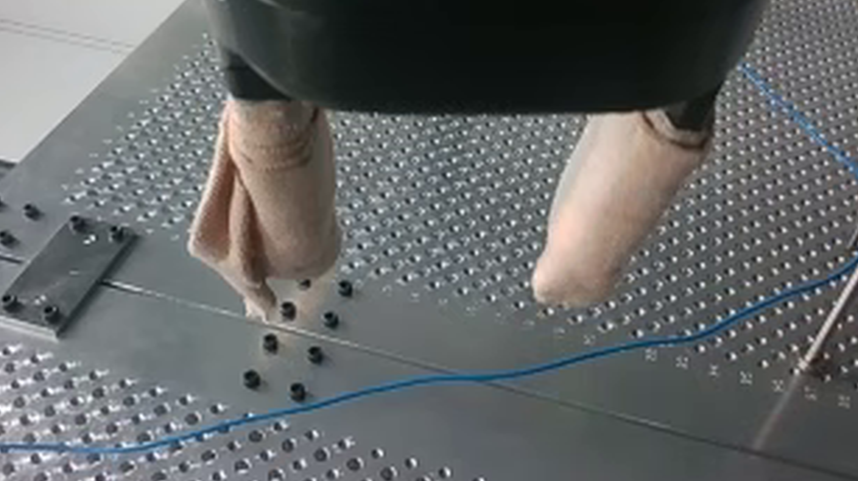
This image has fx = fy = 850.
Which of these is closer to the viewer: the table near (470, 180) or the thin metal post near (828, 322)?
The thin metal post.
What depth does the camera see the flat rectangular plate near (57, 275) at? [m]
0.575 m or so.
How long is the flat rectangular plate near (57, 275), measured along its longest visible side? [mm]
Around 99 mm, longest side.
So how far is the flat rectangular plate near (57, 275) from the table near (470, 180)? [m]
I get 0.317 m.
